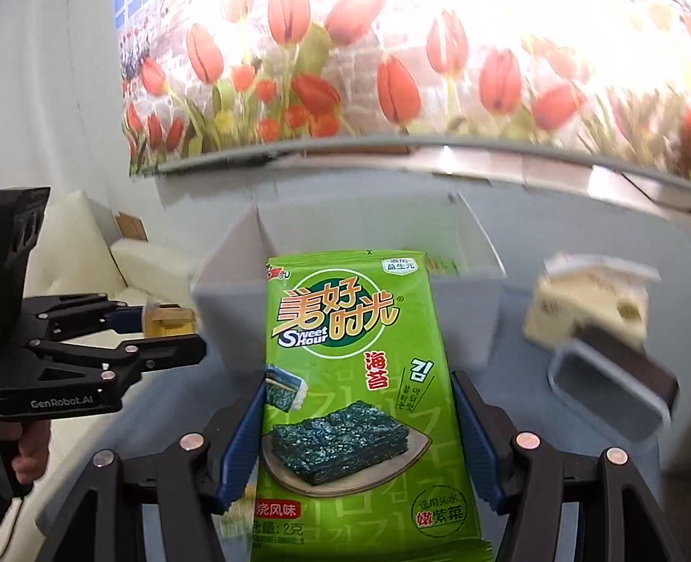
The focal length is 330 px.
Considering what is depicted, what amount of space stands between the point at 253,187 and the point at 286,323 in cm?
59.9

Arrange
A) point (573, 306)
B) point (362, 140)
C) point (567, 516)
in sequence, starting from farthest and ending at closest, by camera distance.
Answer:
point (362, 140), point (573, 306), point (567, 516)

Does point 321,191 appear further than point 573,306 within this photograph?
Yes

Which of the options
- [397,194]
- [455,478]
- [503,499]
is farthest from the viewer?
[397,194]

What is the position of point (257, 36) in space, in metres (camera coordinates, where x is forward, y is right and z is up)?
(0.411, -0.150, 0.406)

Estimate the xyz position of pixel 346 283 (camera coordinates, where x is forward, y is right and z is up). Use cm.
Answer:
(13.7, 0.0, -0.1)

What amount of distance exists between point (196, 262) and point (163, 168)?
11.75 inches

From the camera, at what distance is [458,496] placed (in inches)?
3.14

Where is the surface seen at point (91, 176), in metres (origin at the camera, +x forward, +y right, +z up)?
(1.042, -1.111, 0.464)

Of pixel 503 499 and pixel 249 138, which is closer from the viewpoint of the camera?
pixel 503 499

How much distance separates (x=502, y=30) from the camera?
11.23 inches

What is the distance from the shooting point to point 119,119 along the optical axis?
770 mm

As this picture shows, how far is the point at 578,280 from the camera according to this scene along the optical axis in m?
0.27

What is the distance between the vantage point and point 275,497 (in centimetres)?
8.3

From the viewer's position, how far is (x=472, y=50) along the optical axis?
0.32 meters

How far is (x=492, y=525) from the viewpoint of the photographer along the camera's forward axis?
0.18 metres

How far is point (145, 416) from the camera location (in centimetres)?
29.8

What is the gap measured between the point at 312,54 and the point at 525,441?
1.715 feet

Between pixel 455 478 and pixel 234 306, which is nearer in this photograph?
pixel 455 478

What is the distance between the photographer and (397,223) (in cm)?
44.0

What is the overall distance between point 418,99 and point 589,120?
0.25m

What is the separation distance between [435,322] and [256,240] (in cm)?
37.4

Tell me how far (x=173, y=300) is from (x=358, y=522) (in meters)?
1.01
